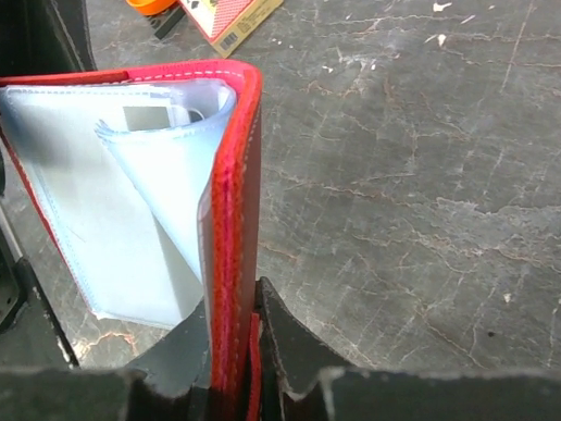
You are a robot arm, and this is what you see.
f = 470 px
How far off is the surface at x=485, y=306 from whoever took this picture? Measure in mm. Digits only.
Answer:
223
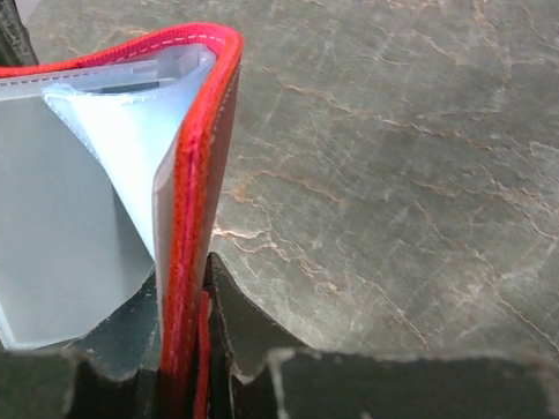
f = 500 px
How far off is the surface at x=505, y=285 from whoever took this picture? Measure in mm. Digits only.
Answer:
215
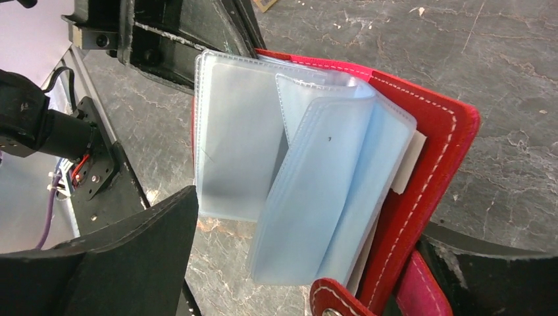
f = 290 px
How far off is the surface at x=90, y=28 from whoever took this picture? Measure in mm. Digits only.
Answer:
132
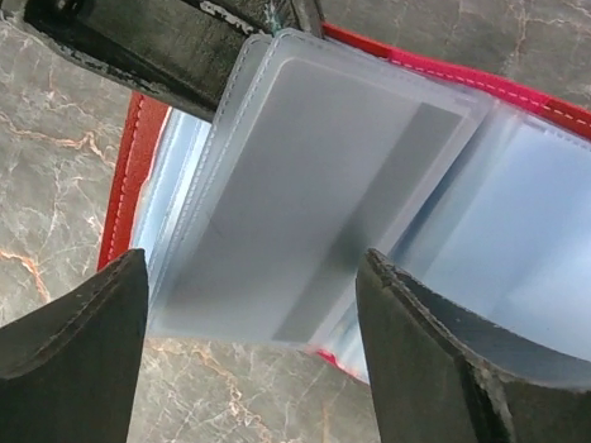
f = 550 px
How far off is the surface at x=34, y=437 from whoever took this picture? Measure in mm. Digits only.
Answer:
72
